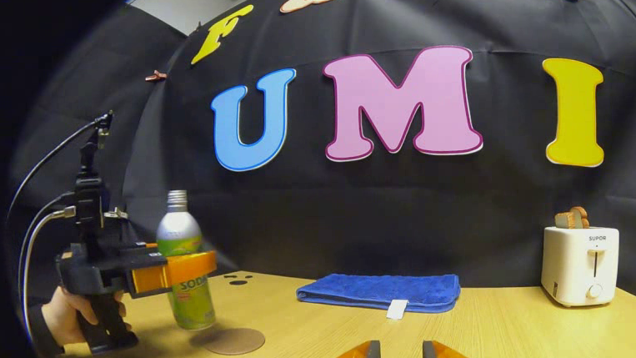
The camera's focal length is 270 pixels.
Input: Could you estimate how far the spot at <464, 282> is from the camera in millimetres? Roughly is fine. Spell it out.
Output: Five hundred forty-six millimetres
Input: How far back from the lens is the spot at <230, 330> in millimetres? Roughly is fine. Spell it out.
Output: Three hundred eighty-eight millimetres
Input: Is it the case that the spot at <462, 204> lies farther from the camera than the spot at <199, 139>?
Output: No
Input: What is the depth value of the spot at <386, 40> in millimetres? Roughly is fine. Spell it out.
Output: Six hundred forty-seven millimetres
Input: How distant is the spot at <199, 139> from the spot at <230, 330> in millimetres? Roughly is fine. Spell it out.
Output: Eight hundred thirty-nine millimetres
